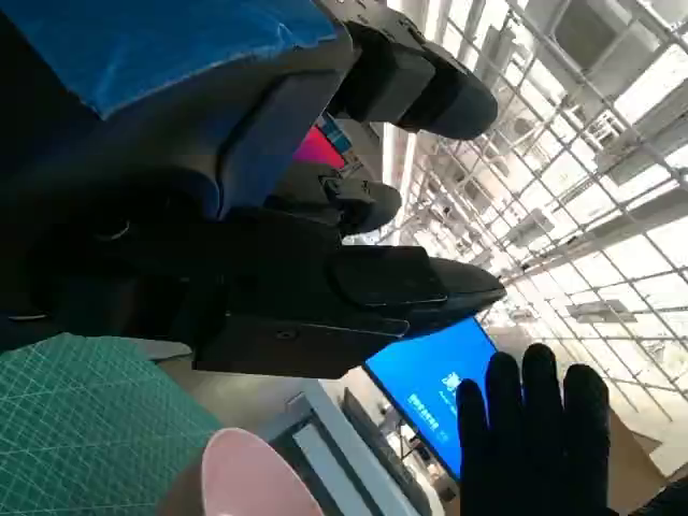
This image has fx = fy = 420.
What is the distance between the camera and the point at (331,450)? Reply in plain English.
The point at (331,450) sits about 40.7 inches away.
Which sits in front relative to the camera, the point at (301,453) or the point at (86,440)? Reply in plain English.
the point at (86,440)
In this photo, does the point at (118,381) lie less than 30 inches from the point the shot was taken from? (Y/N)
Y
How far away does the point at (42,342) sit from the point where this was shot? Reply in plain English.
Estimated at 13.7 inches.
camera to the point at (468,344) distance pls
Reply in plain English.
Its depth is about 48.0 inches.
what's the real distance the point at (331,450) to the point at (118,381)
Reply in plain English.
Looks like 29.2 inches.
